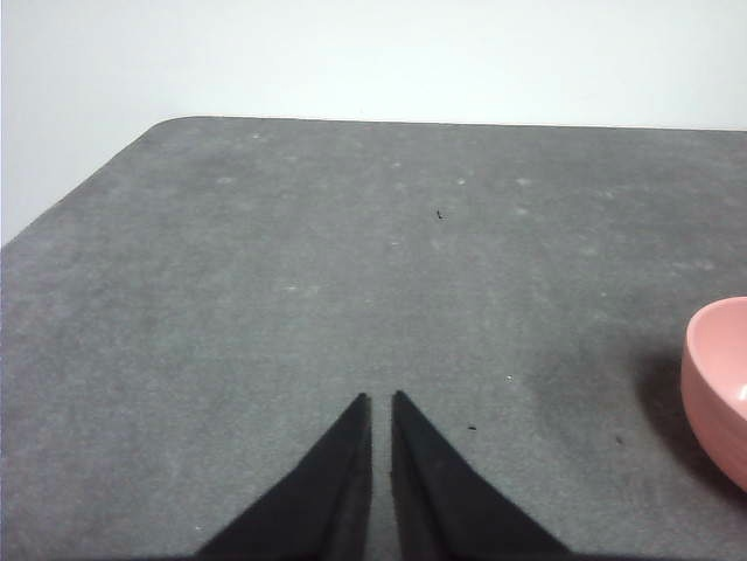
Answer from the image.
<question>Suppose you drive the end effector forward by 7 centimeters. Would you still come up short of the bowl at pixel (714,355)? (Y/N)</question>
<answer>Y</answer>
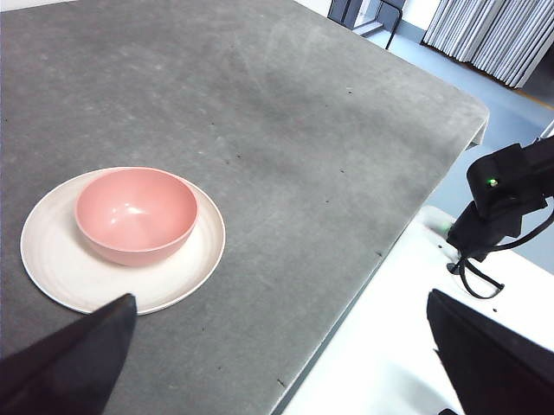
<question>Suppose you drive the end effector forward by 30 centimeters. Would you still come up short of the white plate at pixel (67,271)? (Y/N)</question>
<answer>N</answer>
